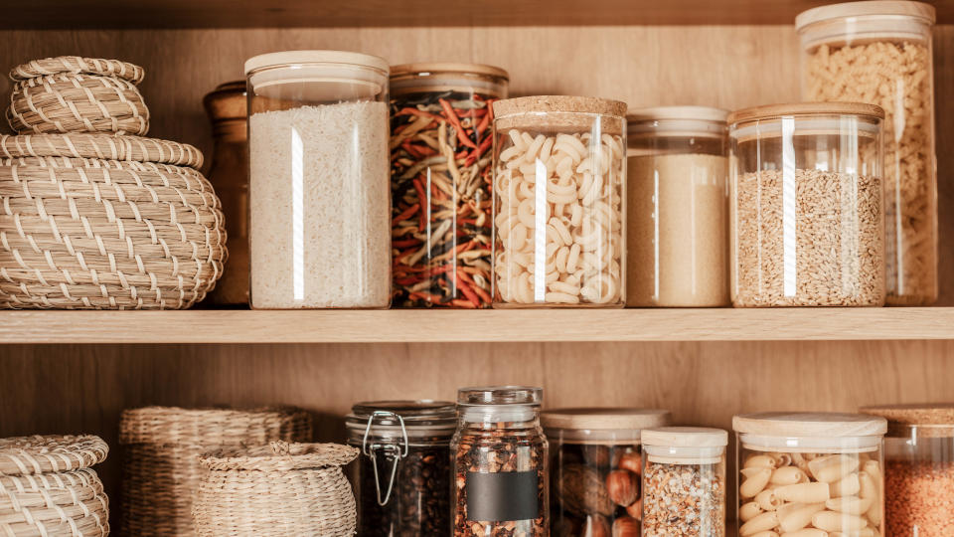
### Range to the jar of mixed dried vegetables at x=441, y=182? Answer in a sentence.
The depth is 39.9 inches.

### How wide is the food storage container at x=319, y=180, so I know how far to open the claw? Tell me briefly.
Just about 3.8 inches.

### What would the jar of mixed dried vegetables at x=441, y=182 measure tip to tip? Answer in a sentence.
It's 7.0 inches long.

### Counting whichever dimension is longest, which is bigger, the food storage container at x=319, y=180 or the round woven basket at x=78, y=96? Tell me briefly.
The food storage container, at its longest.

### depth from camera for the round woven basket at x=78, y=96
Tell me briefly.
About 38.1 inches.

